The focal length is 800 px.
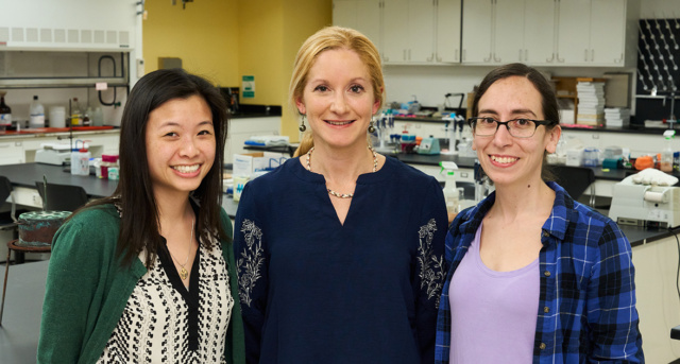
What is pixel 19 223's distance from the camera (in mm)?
2949

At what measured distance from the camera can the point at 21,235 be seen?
2.95 meters

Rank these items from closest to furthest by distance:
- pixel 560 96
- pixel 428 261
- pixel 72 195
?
pixel 428 261, pixel 72 195, pixel 560 96

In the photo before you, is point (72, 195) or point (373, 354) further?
point (72, 195)

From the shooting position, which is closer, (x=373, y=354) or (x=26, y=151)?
(x=373, y=354)

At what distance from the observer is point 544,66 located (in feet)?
29.9

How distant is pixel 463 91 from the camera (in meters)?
9.98

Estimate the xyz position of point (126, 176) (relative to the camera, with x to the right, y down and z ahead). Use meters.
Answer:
(-0.46, -0.01, 1.72)

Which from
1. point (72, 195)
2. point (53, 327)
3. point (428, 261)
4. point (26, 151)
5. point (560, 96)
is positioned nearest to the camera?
point (53, 327)

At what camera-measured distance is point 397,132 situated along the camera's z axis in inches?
380

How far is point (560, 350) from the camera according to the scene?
167 cm

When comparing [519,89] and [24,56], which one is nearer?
[519,89]

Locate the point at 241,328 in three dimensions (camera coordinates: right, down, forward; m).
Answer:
(-0.23, 0.34, 1.87)

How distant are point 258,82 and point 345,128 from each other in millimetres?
8767

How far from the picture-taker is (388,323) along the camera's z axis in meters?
1.82

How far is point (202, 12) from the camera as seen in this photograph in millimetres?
10195

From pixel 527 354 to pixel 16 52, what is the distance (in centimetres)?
761

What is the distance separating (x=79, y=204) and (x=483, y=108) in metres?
3.48

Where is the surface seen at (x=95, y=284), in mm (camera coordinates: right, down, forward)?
(-500, 210, 1636)

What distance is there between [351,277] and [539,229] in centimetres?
43

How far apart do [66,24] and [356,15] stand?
3.92 m

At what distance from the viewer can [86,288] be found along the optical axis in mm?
1617

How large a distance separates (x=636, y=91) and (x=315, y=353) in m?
7.62
